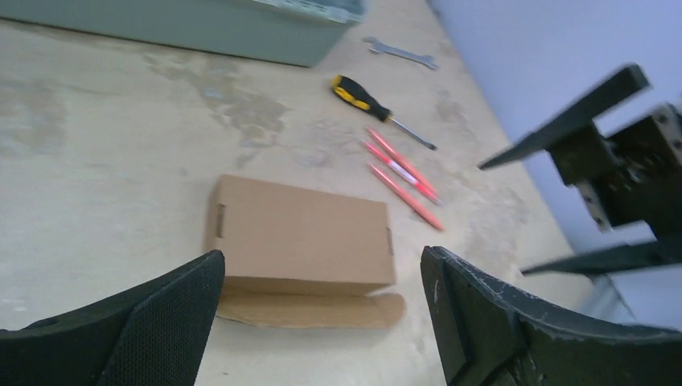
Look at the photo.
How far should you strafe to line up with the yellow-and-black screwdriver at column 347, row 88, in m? right: 0.010
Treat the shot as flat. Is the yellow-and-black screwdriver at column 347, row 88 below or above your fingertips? above
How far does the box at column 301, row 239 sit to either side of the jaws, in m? left: 0.033
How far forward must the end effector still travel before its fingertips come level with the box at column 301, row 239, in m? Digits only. 0.102
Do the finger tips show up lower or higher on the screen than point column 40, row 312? higher
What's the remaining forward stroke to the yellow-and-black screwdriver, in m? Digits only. 0.350
